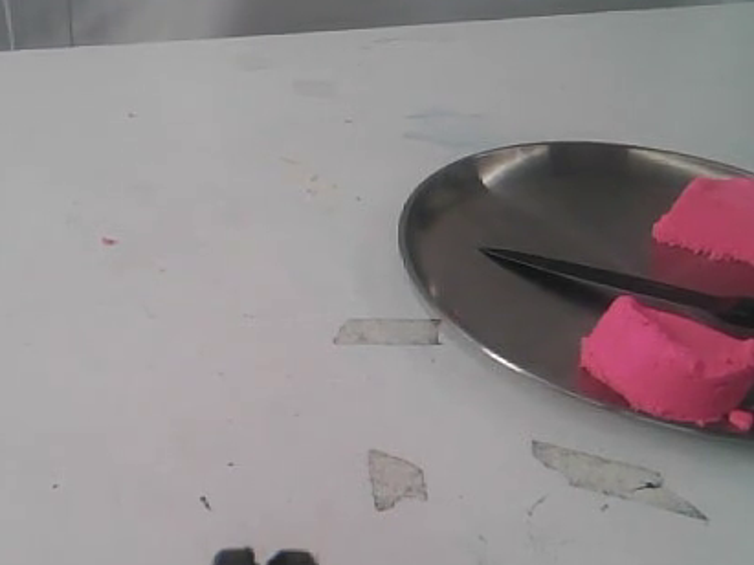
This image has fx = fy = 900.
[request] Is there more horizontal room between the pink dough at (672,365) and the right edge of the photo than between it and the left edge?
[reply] no
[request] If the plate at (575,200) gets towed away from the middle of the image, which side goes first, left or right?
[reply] right
